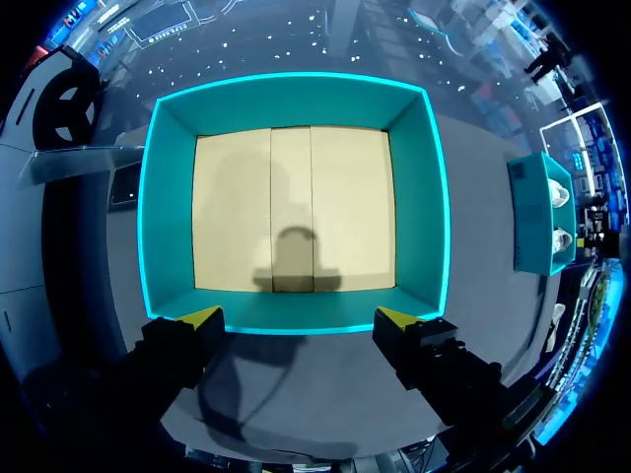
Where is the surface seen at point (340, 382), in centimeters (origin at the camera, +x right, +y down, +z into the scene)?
(6.5, 29.8, 34.3)

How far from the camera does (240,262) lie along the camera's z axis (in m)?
0.332

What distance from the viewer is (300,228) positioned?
1.094 feet

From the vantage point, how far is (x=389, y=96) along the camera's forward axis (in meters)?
0.226

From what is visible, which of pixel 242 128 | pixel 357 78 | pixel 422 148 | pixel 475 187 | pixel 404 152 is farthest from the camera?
pixel 475 187

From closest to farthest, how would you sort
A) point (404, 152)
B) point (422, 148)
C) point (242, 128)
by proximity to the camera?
point (422, 148)
point (404, 152)
point (242, 128)

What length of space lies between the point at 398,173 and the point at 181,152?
1.191 feet

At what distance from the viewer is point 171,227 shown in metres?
0.264

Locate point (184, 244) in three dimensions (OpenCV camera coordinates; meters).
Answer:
(-0.206, 0.015, 0.305)

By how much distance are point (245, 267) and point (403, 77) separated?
0.526 meters

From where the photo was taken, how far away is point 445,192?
20.3 cm

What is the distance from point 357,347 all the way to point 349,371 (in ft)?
0.202

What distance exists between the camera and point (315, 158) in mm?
331

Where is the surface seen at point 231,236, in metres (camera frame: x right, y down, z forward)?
(-0.128, 0.000, 0.330)

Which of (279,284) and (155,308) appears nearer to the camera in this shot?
(155,308)

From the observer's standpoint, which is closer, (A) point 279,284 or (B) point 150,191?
(B) point 150,191

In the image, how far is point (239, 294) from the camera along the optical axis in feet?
1.030

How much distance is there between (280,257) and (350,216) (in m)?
0.132

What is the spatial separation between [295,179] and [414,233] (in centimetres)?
20.4

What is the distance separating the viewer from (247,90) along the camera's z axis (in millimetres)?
214

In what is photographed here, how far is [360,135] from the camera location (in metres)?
0.332

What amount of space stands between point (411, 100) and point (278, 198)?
0.260 metres

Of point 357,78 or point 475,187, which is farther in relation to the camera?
point 475,187
